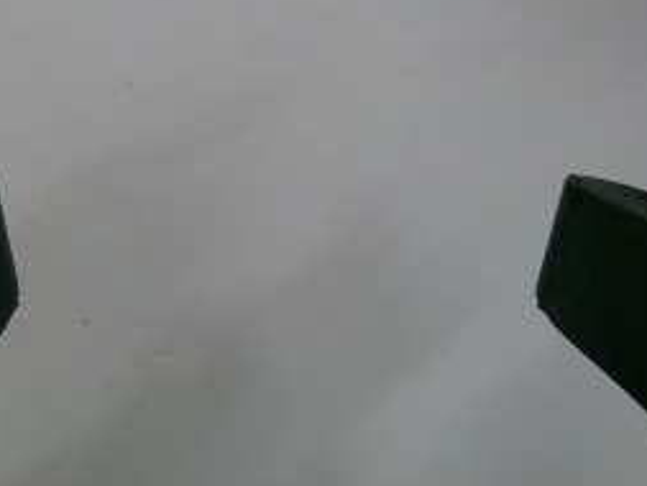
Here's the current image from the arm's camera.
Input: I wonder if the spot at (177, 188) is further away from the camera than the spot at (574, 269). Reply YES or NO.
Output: YES
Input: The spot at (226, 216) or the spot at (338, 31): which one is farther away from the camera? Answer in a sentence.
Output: The spot at (338, 31) sits farther back.
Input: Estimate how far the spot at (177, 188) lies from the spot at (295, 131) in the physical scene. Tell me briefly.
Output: About 4.5cm, straight-line.
